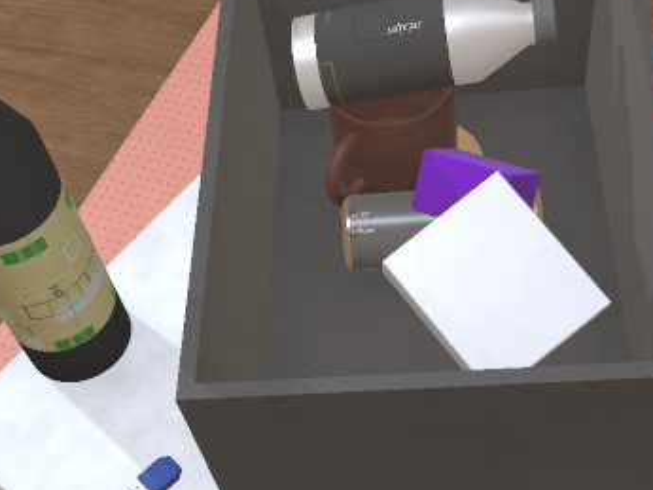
Question: From this vantage point, how far off is the box near (494,280)?
A) 50 in
B) 23 in
Answer: B) 23 in

Question: What is the distance between the camera and point (311,226)?
A) 60 in
B) 30 in
C) 15 in
Answer: B) 30 in

Question: How far off is the bottle near (413,44) from whoever took this picture?
A) 26 in
B) 5 in
C) 15 in
D) 8 in
Answer: A) 26 in

Question: Depth of point (476,245) from the viewer?
A) 23 in
B) 14 in
Answer: A) 23 in

Question: Find the depth of point (275,156).
A) 32 in
B) 19 in
Answer: A) 32 in

Question: distance from point (564,93) to the bottle near (413,44)?
A) 56 in
B) 16 in
C) 30 in
D) 8 in
Answer: D) 8 in

Question: Please report the distance between the lens and point (506,256).
A) 23 in
B) 12 in
C) 16 in
D) 33 in
Answer: A) 23 in

